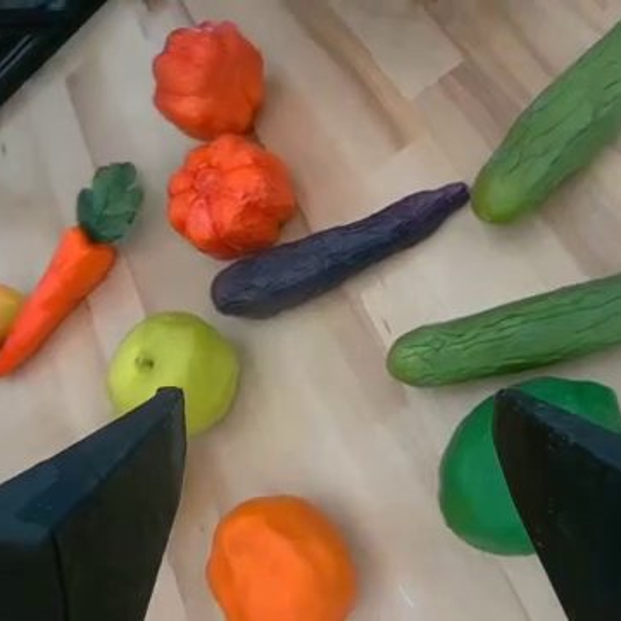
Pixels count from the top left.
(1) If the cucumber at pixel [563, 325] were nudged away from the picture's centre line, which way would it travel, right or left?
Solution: right
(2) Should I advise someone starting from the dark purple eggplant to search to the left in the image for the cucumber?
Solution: no
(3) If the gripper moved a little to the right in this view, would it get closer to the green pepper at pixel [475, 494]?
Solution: yes
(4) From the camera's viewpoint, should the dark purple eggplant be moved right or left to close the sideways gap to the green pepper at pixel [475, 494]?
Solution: right
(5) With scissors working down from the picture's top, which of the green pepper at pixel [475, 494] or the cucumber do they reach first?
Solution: the cucumber
